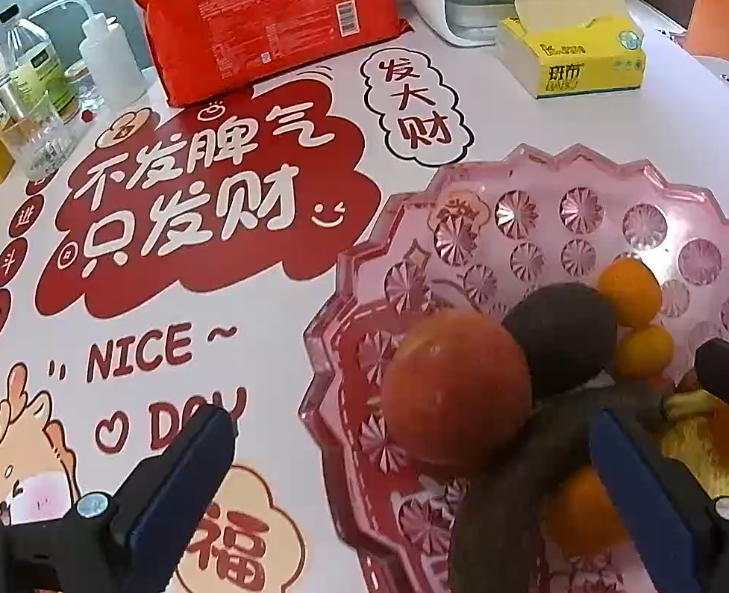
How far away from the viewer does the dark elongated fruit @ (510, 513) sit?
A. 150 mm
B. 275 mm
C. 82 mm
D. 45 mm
A
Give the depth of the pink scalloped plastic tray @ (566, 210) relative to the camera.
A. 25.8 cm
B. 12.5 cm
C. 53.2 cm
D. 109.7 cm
A
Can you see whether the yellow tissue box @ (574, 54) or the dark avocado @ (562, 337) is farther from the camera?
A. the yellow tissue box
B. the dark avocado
A
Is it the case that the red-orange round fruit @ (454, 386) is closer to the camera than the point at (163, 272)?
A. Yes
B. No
A
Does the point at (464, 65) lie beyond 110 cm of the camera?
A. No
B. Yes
A
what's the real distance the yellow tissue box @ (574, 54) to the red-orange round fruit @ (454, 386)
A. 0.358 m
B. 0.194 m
A
